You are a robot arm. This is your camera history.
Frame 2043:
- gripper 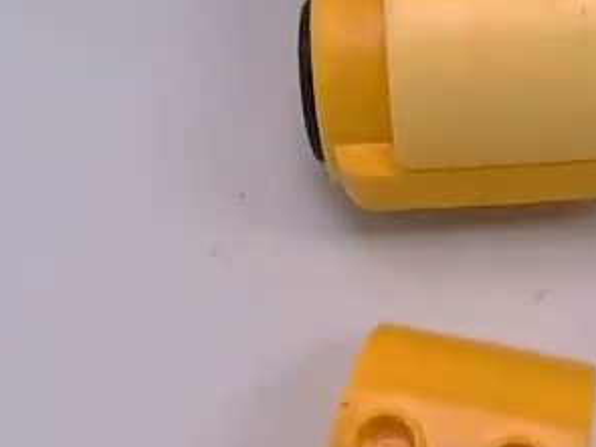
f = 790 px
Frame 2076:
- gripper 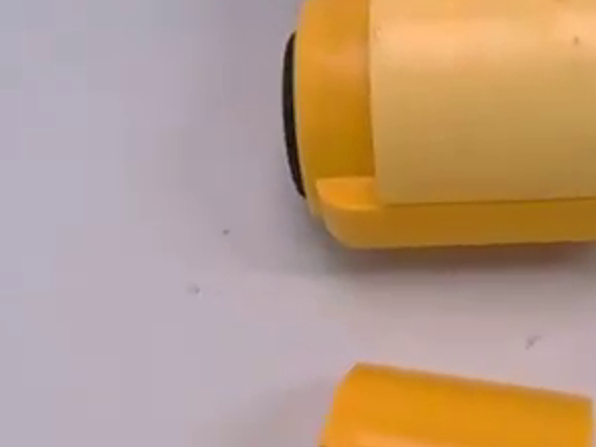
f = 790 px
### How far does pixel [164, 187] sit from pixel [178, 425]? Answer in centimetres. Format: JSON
{"estimate_cm": 4.7}

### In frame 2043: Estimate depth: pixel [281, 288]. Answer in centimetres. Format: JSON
{"estimate_cm": 13.5}

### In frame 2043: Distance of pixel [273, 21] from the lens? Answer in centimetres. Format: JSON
{"estimate_cm": 16.8}

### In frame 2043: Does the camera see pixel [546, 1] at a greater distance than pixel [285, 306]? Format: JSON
{"estimate": false}

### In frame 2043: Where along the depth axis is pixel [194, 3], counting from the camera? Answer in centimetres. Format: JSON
{"estimate_cm": 17.4}

